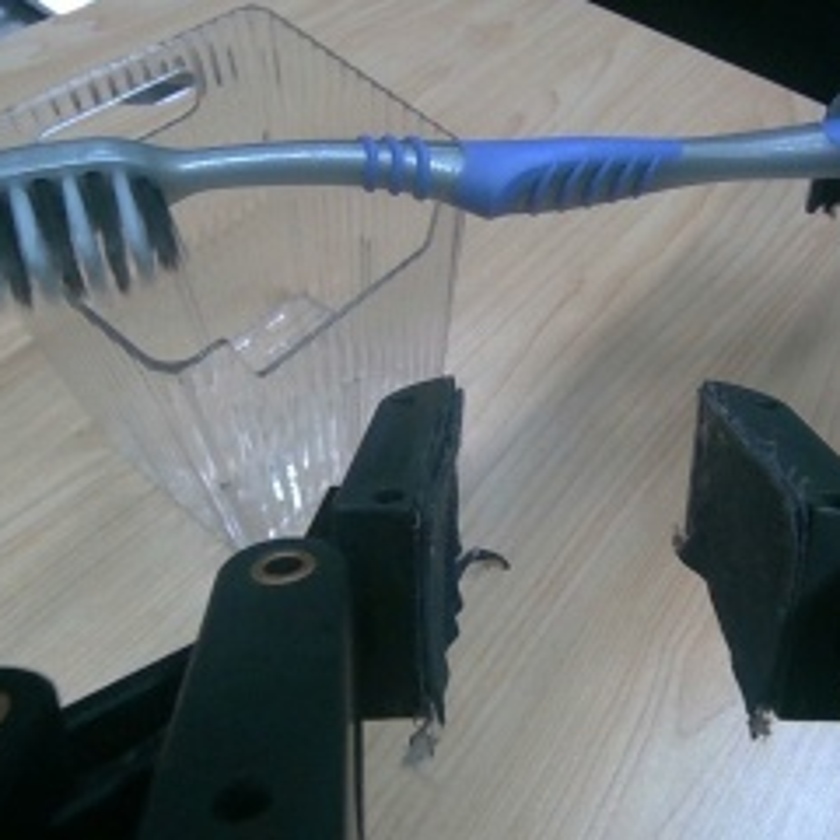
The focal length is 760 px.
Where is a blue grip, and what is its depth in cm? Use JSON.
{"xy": [526, 176], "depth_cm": 11.0}
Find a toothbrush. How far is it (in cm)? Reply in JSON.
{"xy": [40, 218], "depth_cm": 9.0}
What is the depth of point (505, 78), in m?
0.435
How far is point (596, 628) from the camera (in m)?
0.249
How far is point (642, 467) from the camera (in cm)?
28.8
